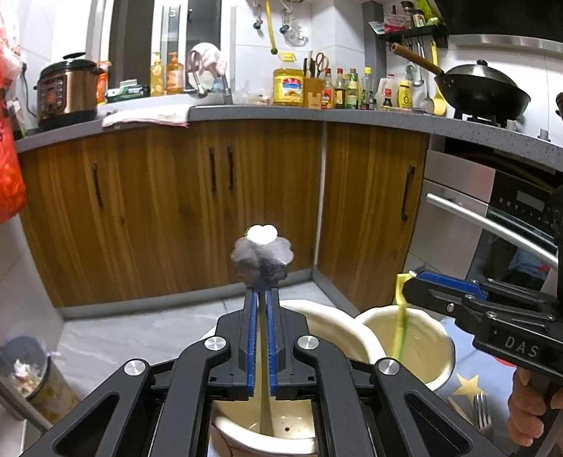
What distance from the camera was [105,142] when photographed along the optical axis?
657 mm

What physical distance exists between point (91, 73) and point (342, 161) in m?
1.037

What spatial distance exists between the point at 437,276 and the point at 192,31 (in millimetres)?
1693

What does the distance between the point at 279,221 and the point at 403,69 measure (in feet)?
3.400

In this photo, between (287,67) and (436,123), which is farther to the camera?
(287,67)

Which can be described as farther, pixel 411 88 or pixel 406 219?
pixel 411 88

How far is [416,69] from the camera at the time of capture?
3.179ft

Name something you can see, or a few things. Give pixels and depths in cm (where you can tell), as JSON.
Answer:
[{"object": "fork", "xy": [483, 410]}, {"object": "cream cup", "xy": [263, 452]}, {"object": "patterned mat", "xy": [470, 376]}, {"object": "spoon", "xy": [262, 255], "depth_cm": 11.9}, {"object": "utensil", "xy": [401, 321], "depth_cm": 17.1}]

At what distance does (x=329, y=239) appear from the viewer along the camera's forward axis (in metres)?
1.065

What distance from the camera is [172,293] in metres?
0.975

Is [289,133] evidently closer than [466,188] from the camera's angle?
No

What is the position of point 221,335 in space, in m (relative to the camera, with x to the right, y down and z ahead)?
(-0.021, 0.038, 0.085)

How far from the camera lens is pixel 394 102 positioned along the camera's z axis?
1.105m

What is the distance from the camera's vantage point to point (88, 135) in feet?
2.032

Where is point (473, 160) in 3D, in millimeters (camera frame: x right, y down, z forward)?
(440, -151, 459)

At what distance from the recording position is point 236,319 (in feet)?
0.308

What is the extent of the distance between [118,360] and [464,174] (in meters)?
1.190

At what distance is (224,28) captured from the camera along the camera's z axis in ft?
3.998
